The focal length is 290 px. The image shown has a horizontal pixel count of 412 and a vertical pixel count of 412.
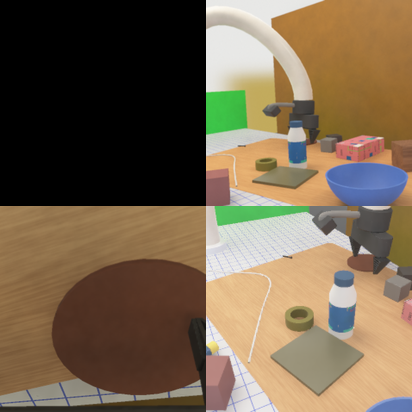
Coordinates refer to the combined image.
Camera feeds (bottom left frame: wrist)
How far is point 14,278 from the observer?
13.4 centimetres

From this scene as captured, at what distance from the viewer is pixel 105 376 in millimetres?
171

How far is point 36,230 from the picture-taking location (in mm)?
118

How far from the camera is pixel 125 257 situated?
124 mm

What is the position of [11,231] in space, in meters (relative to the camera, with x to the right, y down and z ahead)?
(-0.037, -0.032, 0.118)

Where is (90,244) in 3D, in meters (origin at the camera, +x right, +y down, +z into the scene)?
(-0.005, -0.027, 0.121)

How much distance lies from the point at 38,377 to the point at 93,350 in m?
0.045

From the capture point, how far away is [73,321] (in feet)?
0.472

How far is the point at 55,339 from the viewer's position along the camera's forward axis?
0.152 metres

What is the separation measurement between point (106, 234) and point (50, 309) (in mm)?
49

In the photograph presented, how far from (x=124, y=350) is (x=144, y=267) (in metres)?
0.053

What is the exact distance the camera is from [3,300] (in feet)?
0.467

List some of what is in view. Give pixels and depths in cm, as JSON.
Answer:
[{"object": "coaster", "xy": [138, 325], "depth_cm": 14.4}]

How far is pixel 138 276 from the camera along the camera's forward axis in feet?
0.410

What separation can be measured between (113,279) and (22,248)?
0.041m
